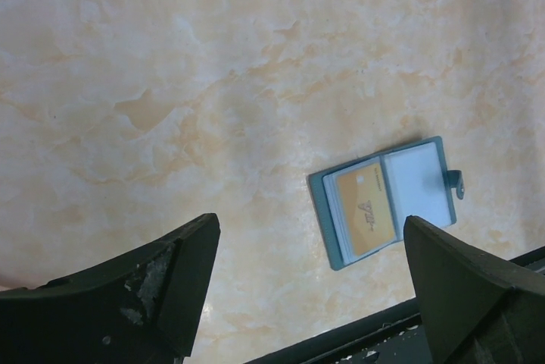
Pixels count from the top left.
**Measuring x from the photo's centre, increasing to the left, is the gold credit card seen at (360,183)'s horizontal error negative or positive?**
negative

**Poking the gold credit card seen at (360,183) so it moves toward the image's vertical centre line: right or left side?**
right

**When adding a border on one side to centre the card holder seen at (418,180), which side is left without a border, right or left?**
left

